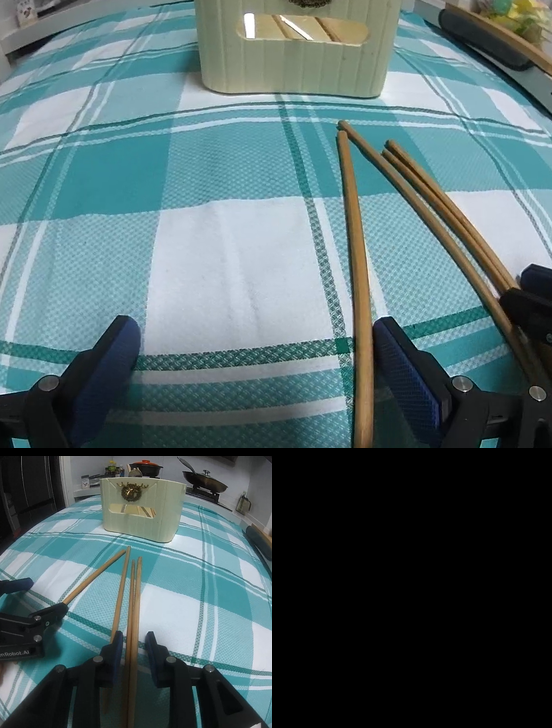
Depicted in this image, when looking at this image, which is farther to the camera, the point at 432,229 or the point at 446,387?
the point at 432,229

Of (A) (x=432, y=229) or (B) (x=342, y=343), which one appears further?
(A) (x=432, y=229)

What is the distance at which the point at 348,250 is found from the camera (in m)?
0.14

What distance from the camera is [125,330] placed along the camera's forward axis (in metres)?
0.09

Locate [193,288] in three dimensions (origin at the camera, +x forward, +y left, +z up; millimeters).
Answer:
(121, 34, -27)

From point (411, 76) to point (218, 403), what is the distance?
1.096 feet

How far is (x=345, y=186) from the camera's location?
16.3cm

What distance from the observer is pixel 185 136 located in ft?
0.61

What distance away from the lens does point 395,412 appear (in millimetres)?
92

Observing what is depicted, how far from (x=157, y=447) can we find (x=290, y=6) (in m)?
0.25

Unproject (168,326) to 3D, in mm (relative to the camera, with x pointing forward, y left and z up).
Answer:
(110, 42, -40)

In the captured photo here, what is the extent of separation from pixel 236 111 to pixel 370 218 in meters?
0.12

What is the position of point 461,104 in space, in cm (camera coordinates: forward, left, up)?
(25.5, -19.5, 12.5)

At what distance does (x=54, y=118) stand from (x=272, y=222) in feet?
0.75

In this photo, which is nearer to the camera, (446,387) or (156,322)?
(446,387)

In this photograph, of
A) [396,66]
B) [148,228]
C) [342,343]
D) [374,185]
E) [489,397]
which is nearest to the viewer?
[489,397]

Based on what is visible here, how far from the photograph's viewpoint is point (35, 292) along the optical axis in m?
0.11

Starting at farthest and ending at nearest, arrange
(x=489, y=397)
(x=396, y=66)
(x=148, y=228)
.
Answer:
(x=396, y=66) → (x=148, y=228) → (x=489, y=397)

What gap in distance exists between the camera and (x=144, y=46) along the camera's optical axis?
0.31 metres

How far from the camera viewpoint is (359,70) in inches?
8.39

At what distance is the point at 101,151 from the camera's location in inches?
6.95

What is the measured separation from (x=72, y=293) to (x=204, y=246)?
0.07 metres

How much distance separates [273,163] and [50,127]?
0.658 feet
